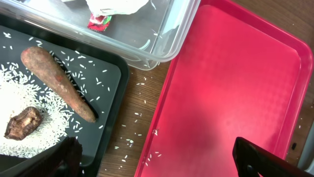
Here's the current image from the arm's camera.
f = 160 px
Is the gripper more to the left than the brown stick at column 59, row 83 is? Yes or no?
No.

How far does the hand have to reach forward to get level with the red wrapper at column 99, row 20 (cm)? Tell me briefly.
About 17.3 cm.

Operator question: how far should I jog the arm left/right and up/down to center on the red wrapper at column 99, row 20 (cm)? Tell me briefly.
8.2 cm to the left and 6.1 cm up, roughly.

